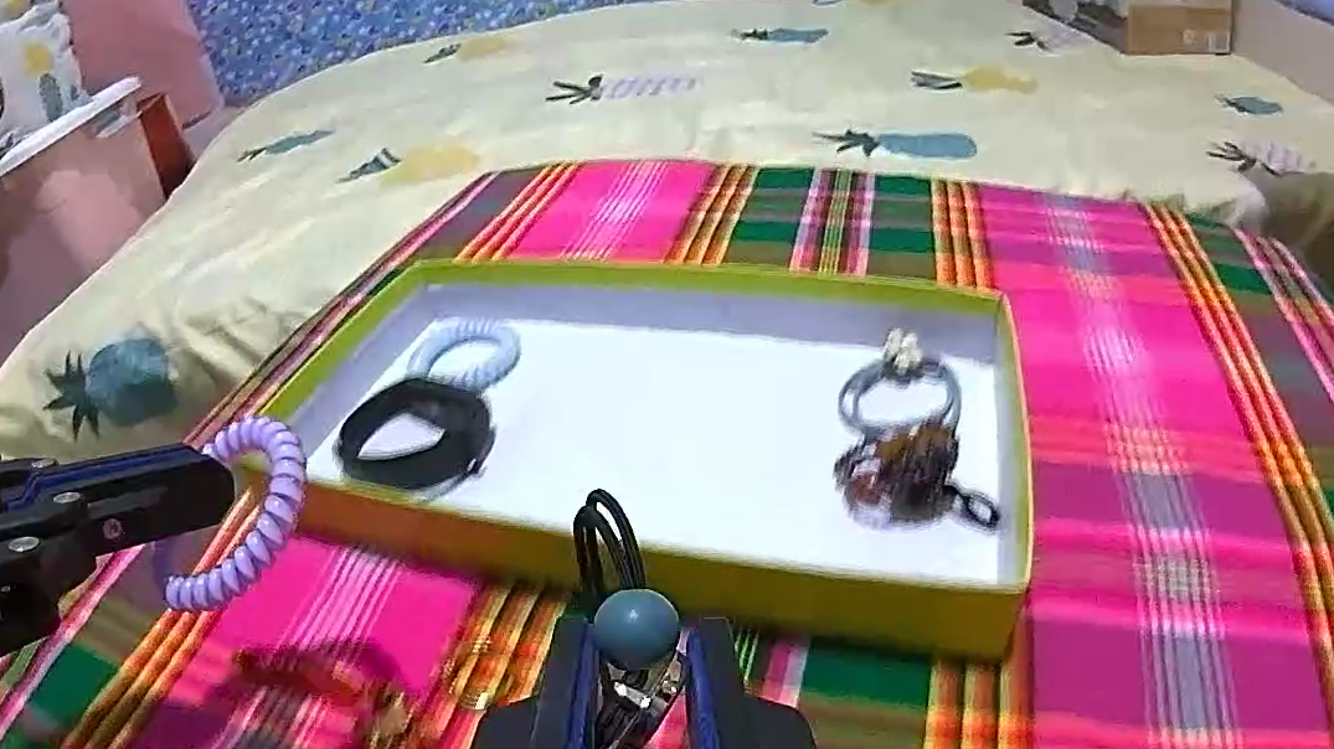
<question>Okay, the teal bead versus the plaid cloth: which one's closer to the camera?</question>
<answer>The teal bead.</answer>
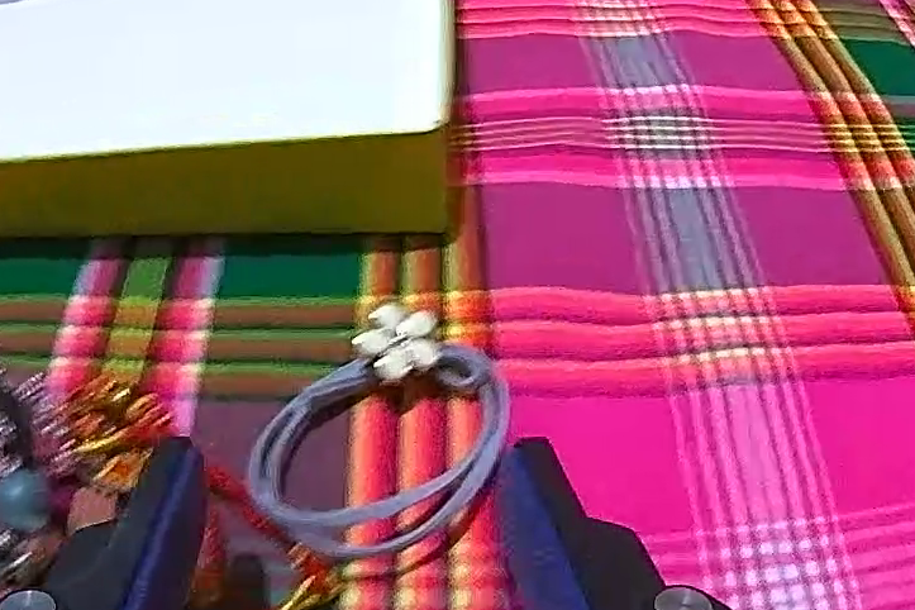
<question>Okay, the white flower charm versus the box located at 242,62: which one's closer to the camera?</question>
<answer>The white flower charm.</answer>
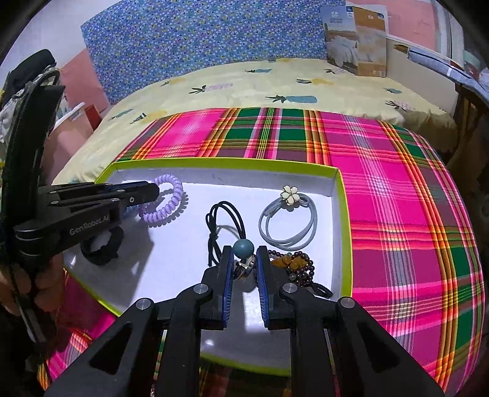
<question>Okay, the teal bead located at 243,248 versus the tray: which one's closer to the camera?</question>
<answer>The teal bead.</answer>
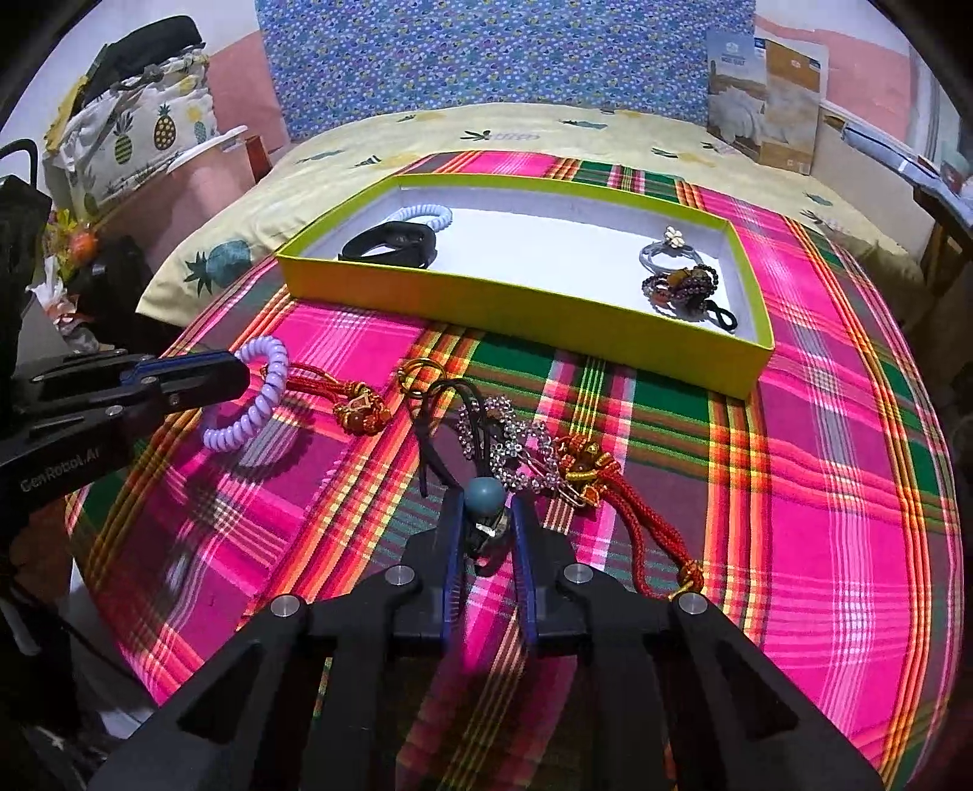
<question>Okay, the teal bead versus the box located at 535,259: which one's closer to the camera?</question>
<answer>The teal bead.</answer>
